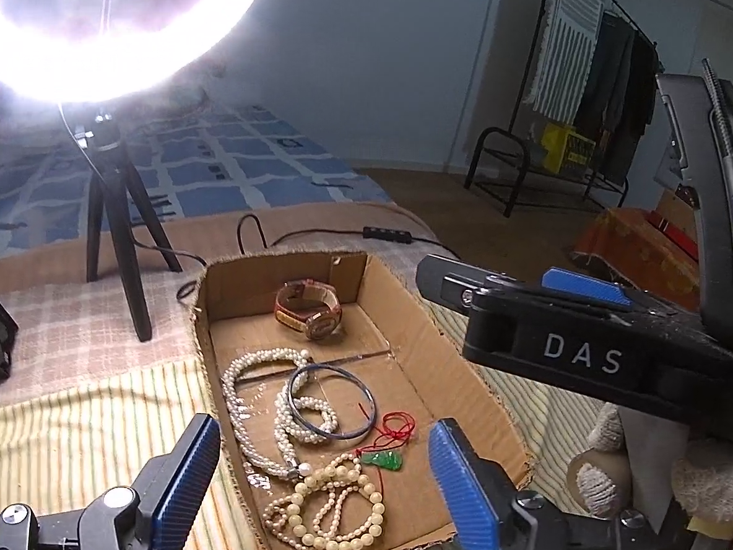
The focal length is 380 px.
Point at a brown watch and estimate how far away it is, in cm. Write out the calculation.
Pixel: (314, 323)
Edge pixels: (279, 289), (339, 323)
Size in pixels = √((339 − 279)² + (323 − 289)²) = 69 px
True size ≈ 6.5 cm
Distance from the camera = focal length × true size ÷ size in pixels = 380 × 6.5 ÷ 69 = 35.8 cm
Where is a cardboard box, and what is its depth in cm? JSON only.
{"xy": [387, 339], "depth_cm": 35.4}
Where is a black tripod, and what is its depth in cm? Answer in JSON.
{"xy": [115, 177], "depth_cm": 27.6}
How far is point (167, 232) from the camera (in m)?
0.468
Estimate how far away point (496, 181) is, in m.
2.013
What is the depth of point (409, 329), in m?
0.325
